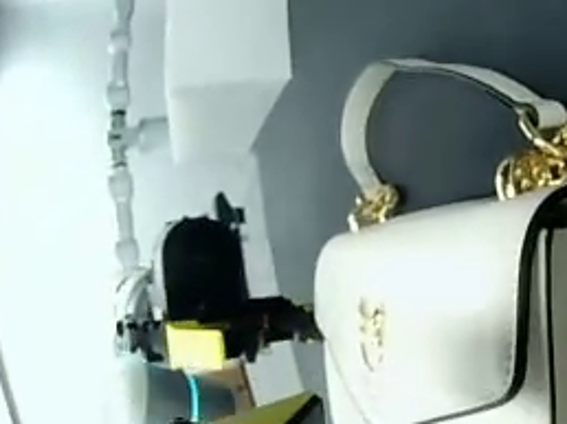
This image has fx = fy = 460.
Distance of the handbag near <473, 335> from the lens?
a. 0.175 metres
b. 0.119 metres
b.
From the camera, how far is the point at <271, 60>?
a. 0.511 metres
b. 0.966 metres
a.
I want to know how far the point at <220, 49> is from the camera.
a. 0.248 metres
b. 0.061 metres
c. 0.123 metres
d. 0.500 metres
d.
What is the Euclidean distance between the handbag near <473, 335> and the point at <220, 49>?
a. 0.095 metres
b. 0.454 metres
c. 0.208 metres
b.
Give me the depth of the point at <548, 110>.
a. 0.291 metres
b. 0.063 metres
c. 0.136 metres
c.
